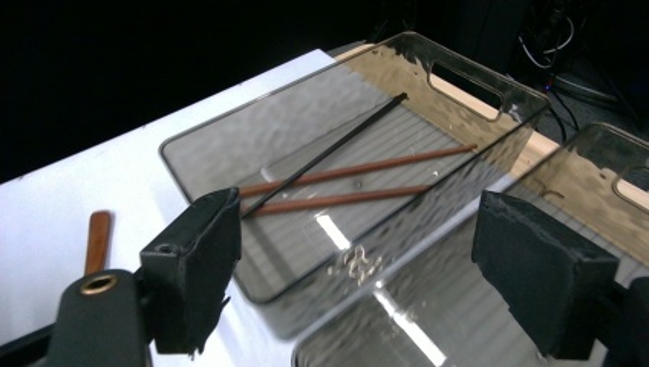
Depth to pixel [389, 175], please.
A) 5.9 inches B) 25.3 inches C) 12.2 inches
C
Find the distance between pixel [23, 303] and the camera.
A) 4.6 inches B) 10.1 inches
B
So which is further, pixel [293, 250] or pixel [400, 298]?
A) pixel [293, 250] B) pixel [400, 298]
A
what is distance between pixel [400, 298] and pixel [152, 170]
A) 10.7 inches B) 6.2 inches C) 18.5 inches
A
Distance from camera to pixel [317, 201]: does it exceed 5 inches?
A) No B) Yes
B
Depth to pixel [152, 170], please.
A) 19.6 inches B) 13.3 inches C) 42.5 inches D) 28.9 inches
B
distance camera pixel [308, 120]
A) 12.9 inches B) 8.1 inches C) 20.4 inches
A
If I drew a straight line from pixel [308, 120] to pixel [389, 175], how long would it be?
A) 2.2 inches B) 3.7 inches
B
